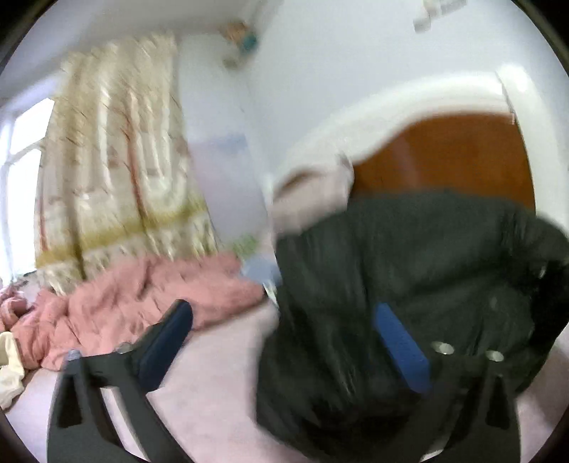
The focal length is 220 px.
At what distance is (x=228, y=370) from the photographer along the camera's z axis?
0.339m

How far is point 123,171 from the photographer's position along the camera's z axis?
923 millimetres

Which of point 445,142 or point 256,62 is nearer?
point 445,142

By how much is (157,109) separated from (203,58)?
2.192ft

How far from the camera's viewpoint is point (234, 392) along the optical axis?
0.913 ft

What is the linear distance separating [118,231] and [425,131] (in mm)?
1345

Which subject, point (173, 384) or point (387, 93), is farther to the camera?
point (387, 93)

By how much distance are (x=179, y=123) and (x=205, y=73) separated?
53.3 centimetres

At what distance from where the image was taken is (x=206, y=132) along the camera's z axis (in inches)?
49.47

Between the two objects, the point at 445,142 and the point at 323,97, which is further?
the point at 323,97

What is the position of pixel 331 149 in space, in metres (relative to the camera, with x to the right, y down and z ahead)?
(0.202, -0.360, 0.834)

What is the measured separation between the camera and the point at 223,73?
130.3 cm

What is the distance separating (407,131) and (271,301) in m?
0.663

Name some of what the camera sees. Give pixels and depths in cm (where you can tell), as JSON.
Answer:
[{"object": "curtain", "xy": [117, 171], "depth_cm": 88.8}, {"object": "crumpled pink blanket", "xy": [142, 296]}]

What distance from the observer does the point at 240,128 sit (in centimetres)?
136.6

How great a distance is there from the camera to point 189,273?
2.378 feet

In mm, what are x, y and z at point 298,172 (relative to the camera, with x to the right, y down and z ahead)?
(82, -322, 1059)

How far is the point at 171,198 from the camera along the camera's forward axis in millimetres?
1077
